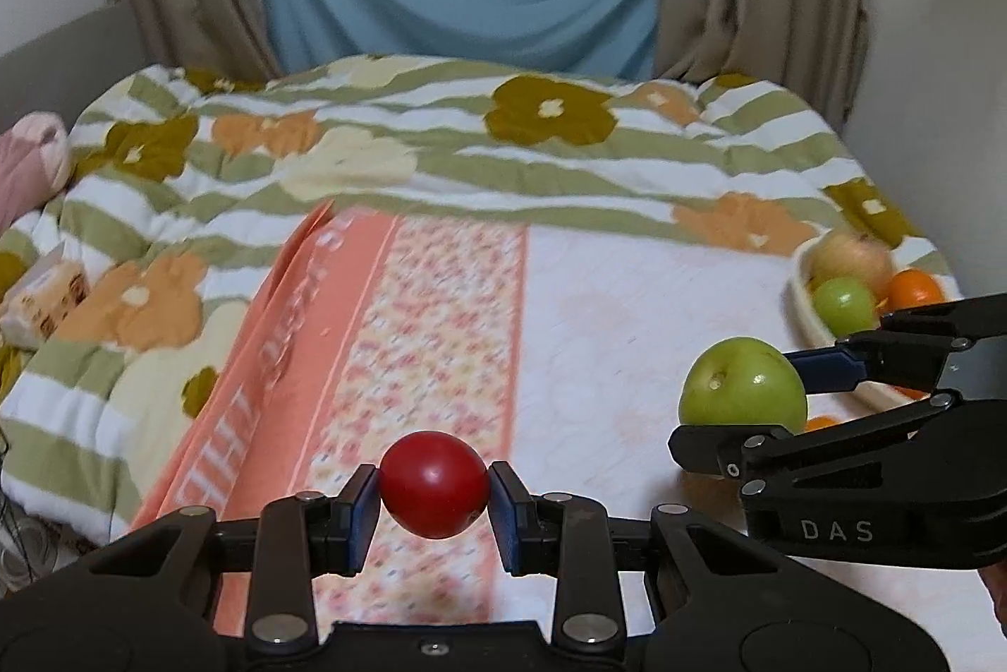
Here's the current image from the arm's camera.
**For a 1.7 cm opening, is the small red tomato at (434, 483) narrow enough?**
Nope

**How far into the scene is the small red tomato at (434, 483), counting from the camera (centimeters)? A rough figure will do. Leave out the unit.**
14

